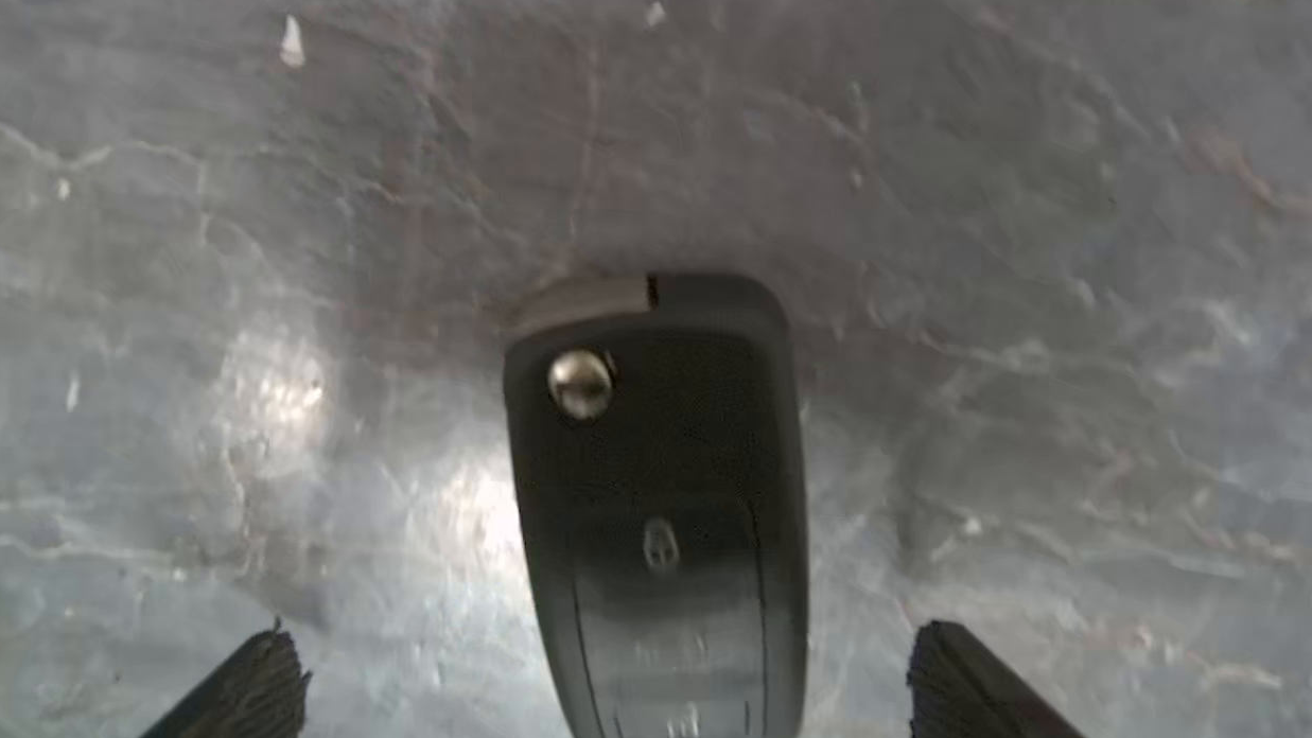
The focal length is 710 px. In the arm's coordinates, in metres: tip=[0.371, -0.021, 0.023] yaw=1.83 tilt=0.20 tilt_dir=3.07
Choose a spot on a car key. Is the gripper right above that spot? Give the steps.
Car key: pixel (653, 526)
Spot straight below the gripper: (606, 677)
Gap right in the picture ≈ 0.004 m
Gap up in the picture ≈ 0.028 m
Picture right, in the arm's axes = (cos(yaw), sin(yaw)) = (cos(1.83), sin(1.83)) = (-0.256, 0.967)
Picture up, in the arm's axes = (-sin(yaw), cos(yaw)) = (-0.967, -0.256)
Move = gap right × picture right + gap up × picture up = 0.004 × (-0.256, 0.967) + 0.028 × (-0.967, -0.256) = (-0.028, -0.003) m
Target = tip + move = (0.371, -0.021) + (-0.028, -0.003) = (0.343, -0.024) m
Length of the move = √((-0.028)² + (-0.003)²) = 0.028 m
Lined up (within 0.02 m)? 0.028 ≥ 0.02, so no
